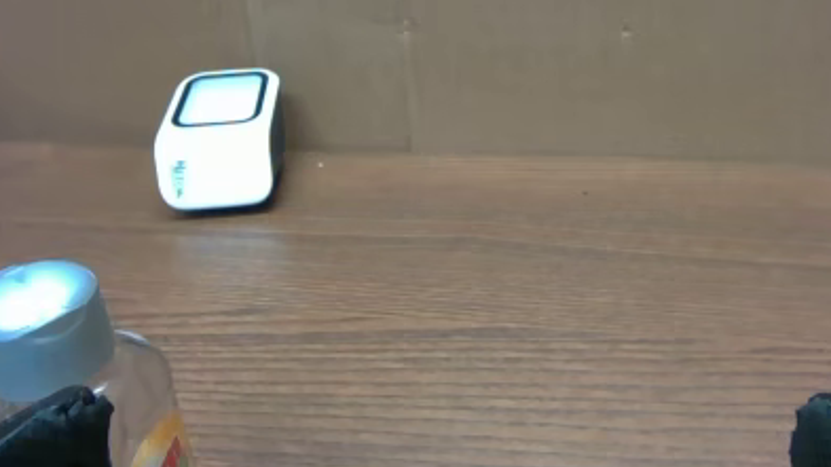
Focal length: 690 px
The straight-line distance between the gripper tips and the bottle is 0.128 metres.
